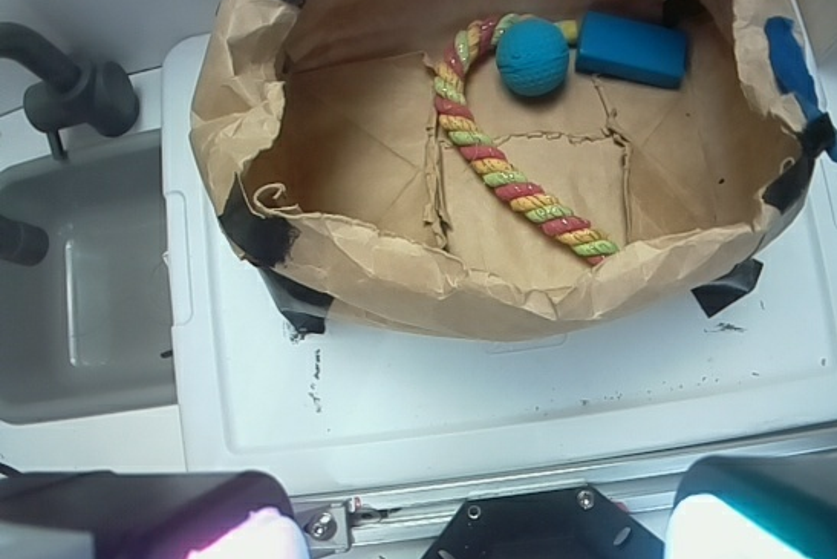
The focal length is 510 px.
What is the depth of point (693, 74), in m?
0.280
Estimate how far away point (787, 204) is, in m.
0.160
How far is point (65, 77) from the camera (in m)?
0.280
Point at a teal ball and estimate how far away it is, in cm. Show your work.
Location: (531, 49)
Opposite edges: (532, 19), (532, 95)
Span in the image = 95 − 19 = 76 px
Real span ≈ 3.9 cm
Distance from the camera = focal length × real span / span in the image = 510 × 3.9 / 76 = 26.2 cm
